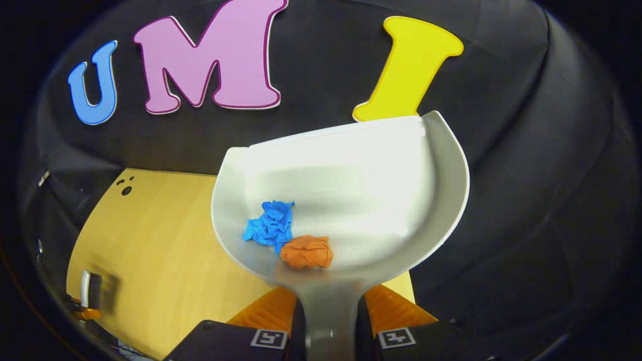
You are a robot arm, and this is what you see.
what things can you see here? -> dustpan, crumpled scraps, big letters, wooden board
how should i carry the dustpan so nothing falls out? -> keep it level and move it slowly so the scraps stay inside.
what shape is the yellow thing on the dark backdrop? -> it's shaped like a capital letter i.
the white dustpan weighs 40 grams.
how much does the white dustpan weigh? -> it weighs 40 grams.
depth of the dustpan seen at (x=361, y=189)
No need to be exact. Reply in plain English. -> It's about 16 centimetres away.
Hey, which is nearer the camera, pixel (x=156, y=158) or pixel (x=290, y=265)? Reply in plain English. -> It's pixel (x=290, y=265).
